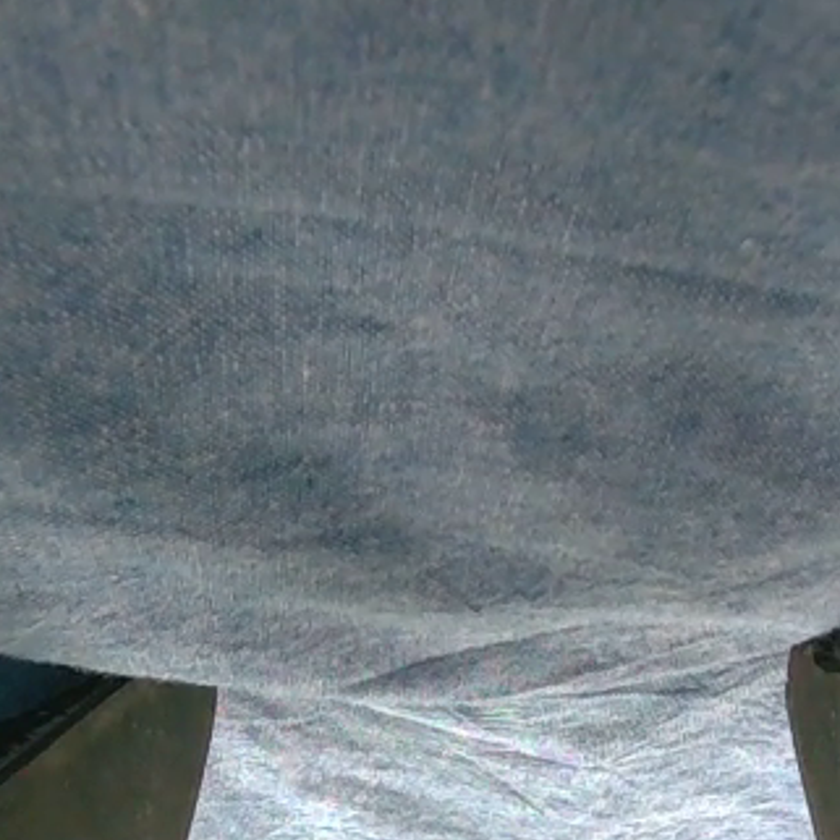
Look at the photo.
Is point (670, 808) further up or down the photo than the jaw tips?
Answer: down
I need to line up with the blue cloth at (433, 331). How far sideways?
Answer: 5 mm left
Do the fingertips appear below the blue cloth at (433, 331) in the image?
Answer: yes
